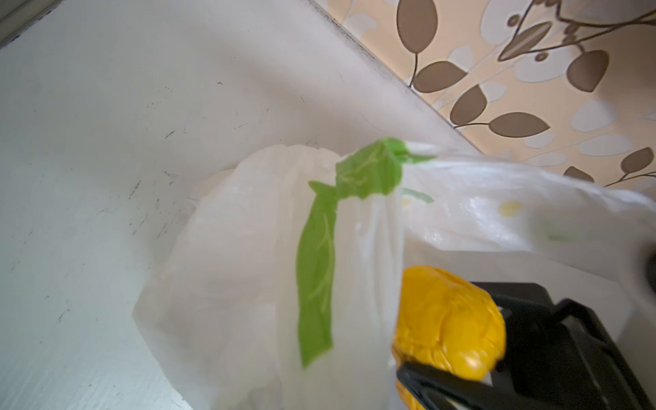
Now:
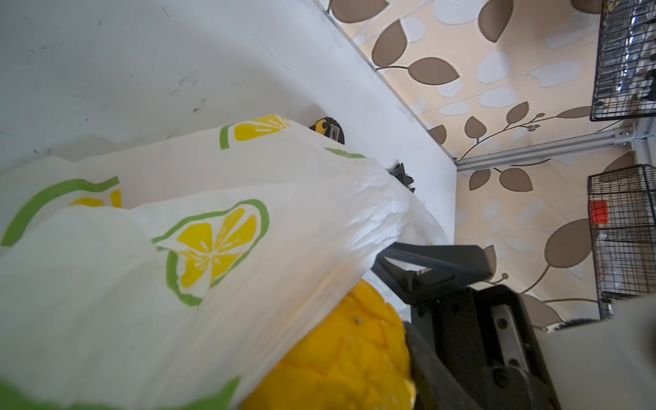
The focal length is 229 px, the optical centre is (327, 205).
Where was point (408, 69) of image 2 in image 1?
[489, 124]
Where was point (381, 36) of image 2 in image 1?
[459, 100]
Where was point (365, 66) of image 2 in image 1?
[444, 125]
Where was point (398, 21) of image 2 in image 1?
[477, 85]
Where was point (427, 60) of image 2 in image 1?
[509, 115]
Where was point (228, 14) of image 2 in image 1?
[340, 96]
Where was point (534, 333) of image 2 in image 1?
moved
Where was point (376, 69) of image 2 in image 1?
[455, 127]
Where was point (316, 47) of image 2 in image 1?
[402, 113]
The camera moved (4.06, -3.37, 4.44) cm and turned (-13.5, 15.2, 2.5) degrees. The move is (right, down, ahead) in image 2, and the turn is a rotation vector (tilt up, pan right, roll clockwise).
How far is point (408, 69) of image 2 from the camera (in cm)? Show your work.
Same point in image 1: (489, 124)
Lens distortion: small, but non-square pixels can throw off triangulation
Estimated depth ≈ 52.5 cm
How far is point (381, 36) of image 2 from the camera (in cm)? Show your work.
Same point in image 1: (459, 100)
Lens distortion: small, but non-square pixels can throw off triangulation
Estimated depth ≈ 46.5 cm
